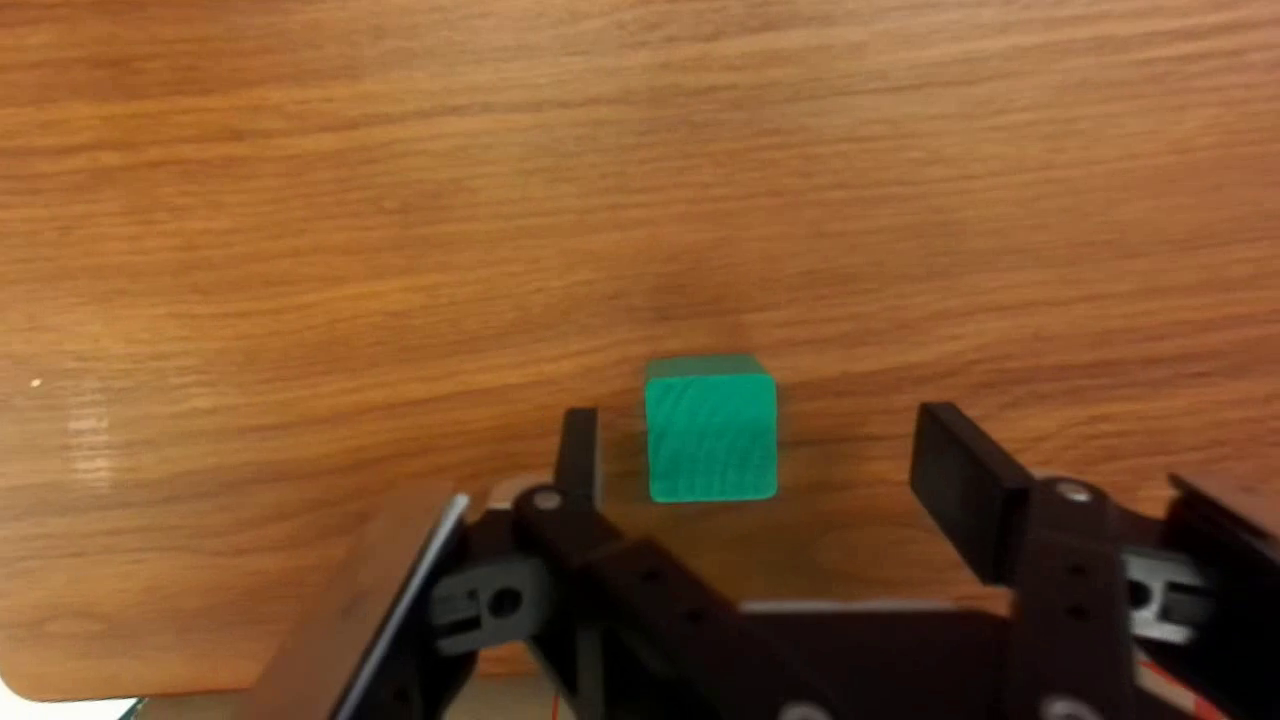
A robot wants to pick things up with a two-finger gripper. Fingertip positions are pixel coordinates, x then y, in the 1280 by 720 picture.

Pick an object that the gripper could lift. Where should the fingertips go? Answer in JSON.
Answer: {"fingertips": [[606, 416], [805, 409]]}

